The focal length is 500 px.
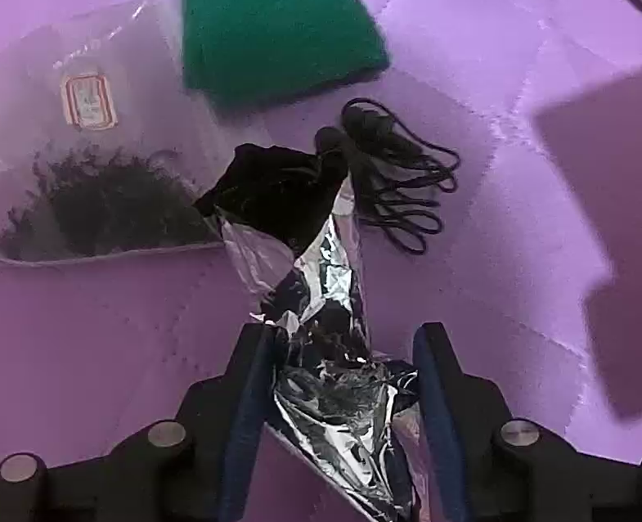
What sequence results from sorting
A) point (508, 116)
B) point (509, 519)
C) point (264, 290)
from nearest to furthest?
point (509, 519)
point (264, 290)
point (508, 116)

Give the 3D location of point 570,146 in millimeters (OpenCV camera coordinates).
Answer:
(88, -39, 159)

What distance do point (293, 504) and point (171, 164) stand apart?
0.352 ft

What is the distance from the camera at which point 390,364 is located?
112 mm

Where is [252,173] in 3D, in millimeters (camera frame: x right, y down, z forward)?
(-16, -20, 112)

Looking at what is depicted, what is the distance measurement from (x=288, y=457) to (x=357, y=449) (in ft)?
0.119

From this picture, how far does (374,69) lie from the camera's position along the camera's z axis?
0.161 metres

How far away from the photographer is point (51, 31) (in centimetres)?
15.7

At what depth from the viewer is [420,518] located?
0.100 m

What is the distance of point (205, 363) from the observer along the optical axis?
138 millimetres

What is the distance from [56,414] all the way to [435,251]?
0.125m

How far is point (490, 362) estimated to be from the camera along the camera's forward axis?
0.466 feet

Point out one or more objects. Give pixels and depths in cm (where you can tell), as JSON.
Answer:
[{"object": "clear bag", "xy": [52, 167]}, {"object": "crinkled silver foil bag", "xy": [338, 364], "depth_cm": 10.7}]

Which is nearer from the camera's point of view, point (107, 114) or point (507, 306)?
point (107, 114)

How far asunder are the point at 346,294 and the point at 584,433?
0.097 meters

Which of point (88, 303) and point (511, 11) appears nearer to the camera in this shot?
point (88, 303)

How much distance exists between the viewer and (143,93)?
0.504 ft

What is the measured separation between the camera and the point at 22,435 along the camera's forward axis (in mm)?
128
